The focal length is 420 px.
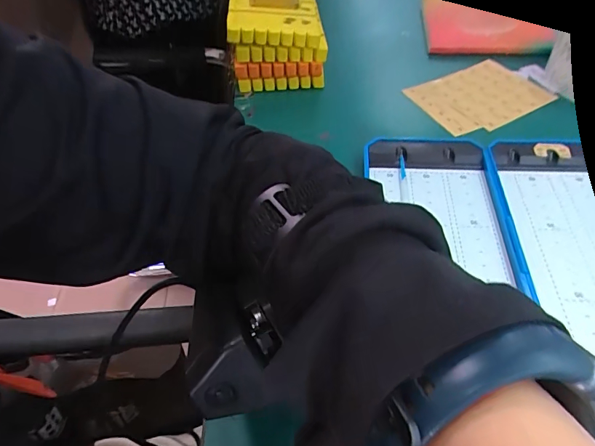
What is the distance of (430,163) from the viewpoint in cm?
30.5

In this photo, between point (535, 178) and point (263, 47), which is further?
point (263, 47)

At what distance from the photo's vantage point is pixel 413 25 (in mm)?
461

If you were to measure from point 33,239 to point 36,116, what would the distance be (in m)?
0.071

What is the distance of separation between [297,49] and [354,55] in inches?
2.83

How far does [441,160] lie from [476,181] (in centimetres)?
2.9

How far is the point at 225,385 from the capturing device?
0.516ft

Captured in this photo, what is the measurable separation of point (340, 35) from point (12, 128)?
318 millimetres

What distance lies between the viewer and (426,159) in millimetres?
307

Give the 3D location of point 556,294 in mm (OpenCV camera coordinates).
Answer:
(143, 40, 233)

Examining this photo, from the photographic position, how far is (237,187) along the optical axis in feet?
0.623

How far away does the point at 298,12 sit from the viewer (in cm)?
38.6

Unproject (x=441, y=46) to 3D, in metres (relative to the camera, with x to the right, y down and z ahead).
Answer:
(0.146, -0.179, 0.425)

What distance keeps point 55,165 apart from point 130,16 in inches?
29.98

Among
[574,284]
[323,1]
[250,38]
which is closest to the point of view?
[574,284]

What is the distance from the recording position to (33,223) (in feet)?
0.632

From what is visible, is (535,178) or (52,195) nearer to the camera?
(52,195)

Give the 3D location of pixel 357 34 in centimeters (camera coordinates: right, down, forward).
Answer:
(5.9, -18.7, 41.7)

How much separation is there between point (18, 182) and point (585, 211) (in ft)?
1.045

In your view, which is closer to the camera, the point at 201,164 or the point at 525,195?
the point at 201,164

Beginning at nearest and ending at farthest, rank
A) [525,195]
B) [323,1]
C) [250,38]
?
[525,195]
[250,38]
[323,1]

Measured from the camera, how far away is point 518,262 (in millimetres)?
239

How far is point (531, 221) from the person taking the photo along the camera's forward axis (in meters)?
0.266
